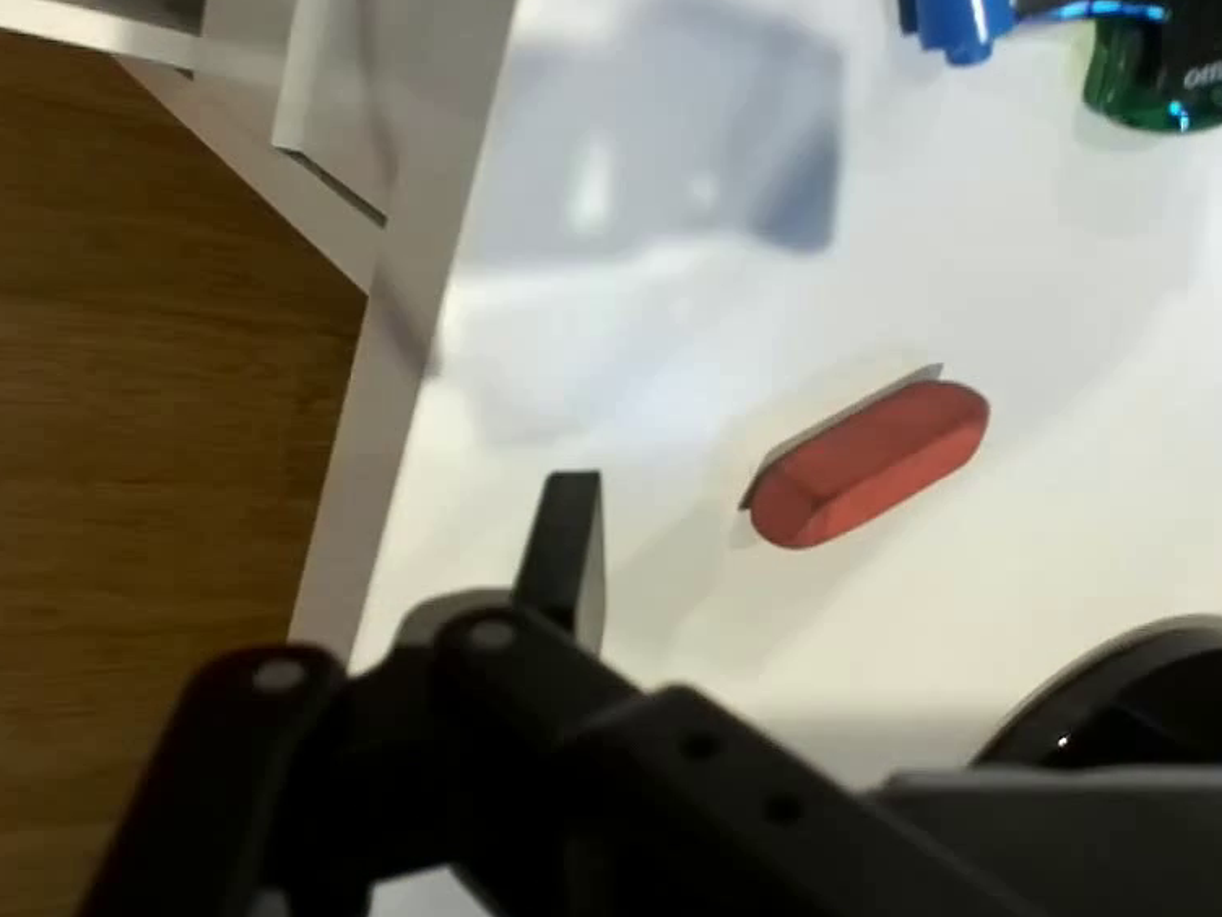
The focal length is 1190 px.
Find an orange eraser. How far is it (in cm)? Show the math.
Pixel: (868, 465)
Edges: (751, 524), (982, 396)
Apparent span = √((982 − 751)² + (524 − 396)²) = 264 px
Actual span ≈ 6.2 cm
Distance = focal length × actual span / apparent span = 1190 × 6.2 / 264 = 27.9 cm
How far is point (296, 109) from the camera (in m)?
0.326
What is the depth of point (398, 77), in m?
0.271
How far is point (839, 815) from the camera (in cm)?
8.3
